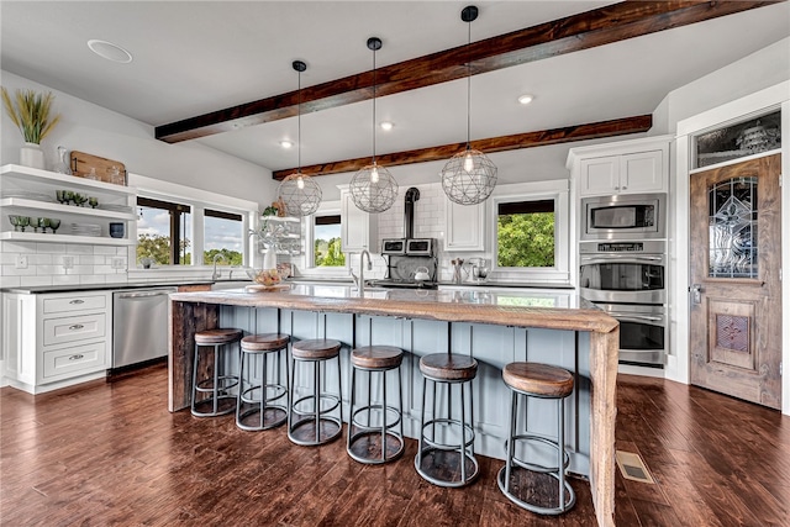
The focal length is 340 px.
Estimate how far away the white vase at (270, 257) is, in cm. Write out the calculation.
Endpoints: (269, 245), (269, 269)
Actual size ~ 20.8 cm
Apparent size = 269 - 245 = 24 px
Depth = focal length * actual size / apparent size = 340 * 20.8 / 24 = 294.7 cm
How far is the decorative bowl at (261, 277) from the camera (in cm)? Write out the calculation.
Endpoints: (250, 277), (280, 277)
Actual size ~ 25.2 cm
Apparent size = 280 - 250 = 30 px
Depth = focal length * actual size / apparent size = 340 * 25.2 / 30 = 285.6 cm
